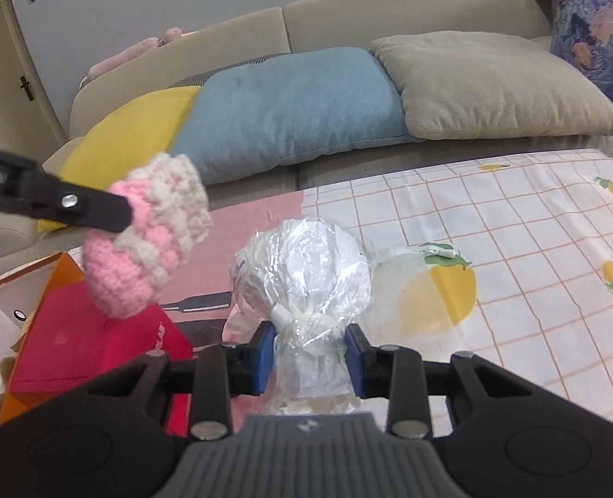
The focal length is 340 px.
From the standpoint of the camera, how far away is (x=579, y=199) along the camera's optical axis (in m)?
0.34

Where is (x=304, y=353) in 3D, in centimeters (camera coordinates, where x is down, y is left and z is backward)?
(4.1, 0.1, -13.0)

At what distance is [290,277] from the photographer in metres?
0.14

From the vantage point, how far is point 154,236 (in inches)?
6.50

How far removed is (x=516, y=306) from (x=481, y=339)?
5.1cm

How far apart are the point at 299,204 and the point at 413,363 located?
1.294ft

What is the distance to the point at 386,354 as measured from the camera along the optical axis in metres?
0.10

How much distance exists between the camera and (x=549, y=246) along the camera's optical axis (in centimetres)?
30.4

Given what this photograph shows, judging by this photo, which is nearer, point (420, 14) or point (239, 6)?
point (420, 14)

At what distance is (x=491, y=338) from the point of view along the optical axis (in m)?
0.26

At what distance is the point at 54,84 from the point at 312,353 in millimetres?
1813

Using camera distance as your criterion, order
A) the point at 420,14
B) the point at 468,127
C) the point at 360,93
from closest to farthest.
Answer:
the point at 468,127, the point at 360,93, the point at 420,14

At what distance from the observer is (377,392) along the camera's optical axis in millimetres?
90

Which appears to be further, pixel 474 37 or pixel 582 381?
pixel 474 37

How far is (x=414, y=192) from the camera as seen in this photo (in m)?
0.41

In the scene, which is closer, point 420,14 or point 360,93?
point 360,93

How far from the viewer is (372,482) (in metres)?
0.04

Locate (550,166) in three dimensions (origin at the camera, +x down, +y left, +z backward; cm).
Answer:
(-11.8, -34.6, -38.6)

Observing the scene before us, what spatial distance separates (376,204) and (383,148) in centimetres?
15.5

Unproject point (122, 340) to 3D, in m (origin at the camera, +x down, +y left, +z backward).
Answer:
(0.066, 0.133, -0.217)

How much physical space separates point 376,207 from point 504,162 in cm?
21.2

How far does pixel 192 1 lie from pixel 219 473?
4.758 feet

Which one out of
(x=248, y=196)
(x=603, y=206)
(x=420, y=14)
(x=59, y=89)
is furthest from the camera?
(x=59, y=89)
